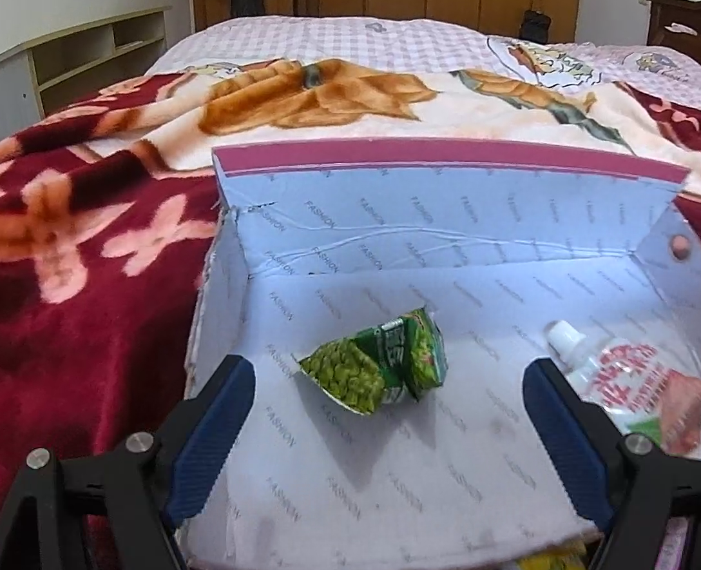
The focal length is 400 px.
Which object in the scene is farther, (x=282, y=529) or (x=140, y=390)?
(x=140, y=390)

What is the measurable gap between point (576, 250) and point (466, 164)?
11.8cm

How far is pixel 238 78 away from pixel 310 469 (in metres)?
0.524

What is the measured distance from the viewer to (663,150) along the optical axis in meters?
0.441

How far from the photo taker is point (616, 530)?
0.149ft

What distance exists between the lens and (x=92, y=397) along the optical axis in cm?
16.6

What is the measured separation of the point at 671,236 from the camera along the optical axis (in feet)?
0.646

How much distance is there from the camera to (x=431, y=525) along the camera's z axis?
0.145 m

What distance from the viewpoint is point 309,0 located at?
2.471m

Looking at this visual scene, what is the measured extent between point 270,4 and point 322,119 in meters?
2.952

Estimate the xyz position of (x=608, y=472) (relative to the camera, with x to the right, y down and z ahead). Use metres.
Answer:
(0.050, 0.039, 0.060)

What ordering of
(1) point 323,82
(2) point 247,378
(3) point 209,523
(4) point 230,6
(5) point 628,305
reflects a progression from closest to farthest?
(2) point 247,378, (3) point 209,523, (5) point 628,305, (1) point 323,82, (4) point 230,6

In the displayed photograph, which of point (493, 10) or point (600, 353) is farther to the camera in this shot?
point (493, 10)

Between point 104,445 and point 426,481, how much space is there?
14.8cm

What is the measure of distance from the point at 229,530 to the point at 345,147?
17.8 cm

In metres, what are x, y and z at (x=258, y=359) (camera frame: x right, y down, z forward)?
(-0.048, 0.039, 0.200)

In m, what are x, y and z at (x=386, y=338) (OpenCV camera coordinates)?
(0.015, 0.023, 0.169)

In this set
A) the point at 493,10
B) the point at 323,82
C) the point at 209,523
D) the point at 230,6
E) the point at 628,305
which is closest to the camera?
the point at 209,523

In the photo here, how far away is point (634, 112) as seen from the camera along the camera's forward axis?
52.1cm

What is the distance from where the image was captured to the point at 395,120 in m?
0.445

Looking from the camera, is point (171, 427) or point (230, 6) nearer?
point (171, 427)

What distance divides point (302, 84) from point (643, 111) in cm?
59.9

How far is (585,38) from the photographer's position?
2.088 metres
